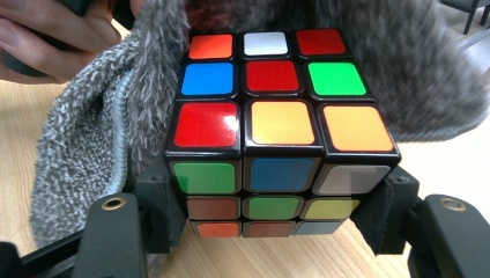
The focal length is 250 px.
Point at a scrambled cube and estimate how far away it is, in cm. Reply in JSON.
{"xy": [277, 133], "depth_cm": 6.8}
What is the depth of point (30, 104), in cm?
24.9
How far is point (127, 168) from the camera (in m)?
0.128
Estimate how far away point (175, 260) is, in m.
0.164
